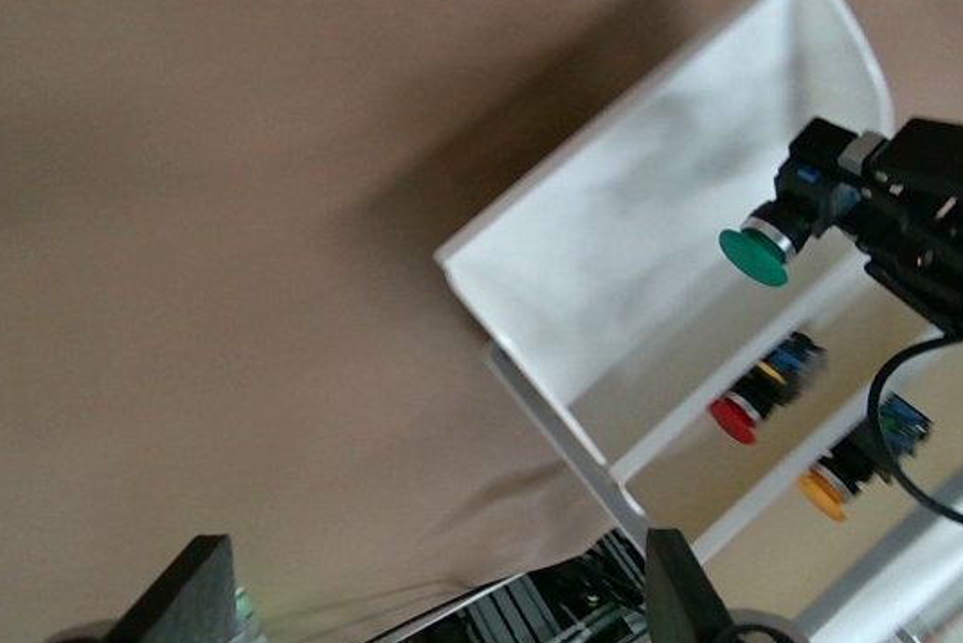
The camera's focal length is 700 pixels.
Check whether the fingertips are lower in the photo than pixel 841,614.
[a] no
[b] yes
[a]
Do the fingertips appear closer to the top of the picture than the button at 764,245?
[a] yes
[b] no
[b]
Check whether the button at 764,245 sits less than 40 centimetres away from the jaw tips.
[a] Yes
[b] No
[a]
